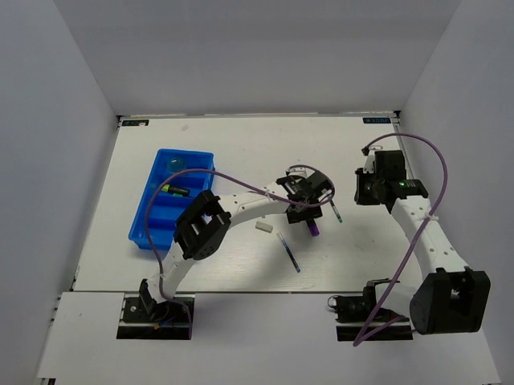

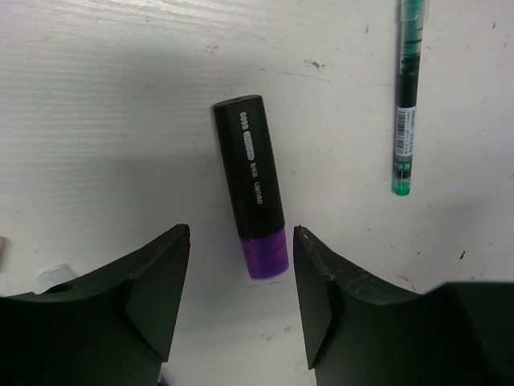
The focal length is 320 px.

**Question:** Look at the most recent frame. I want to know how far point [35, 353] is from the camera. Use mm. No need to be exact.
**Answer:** It's about 51 millimeters away.

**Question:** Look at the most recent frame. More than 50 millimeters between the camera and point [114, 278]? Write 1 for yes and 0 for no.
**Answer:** 1

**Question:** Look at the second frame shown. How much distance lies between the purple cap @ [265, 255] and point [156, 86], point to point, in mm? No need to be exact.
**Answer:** 106 millimeters

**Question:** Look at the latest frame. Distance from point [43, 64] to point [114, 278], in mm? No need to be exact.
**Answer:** Just about 96 millimeters.

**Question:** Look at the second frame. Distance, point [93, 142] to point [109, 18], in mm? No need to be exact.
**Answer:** Approximately 52 millimeters.

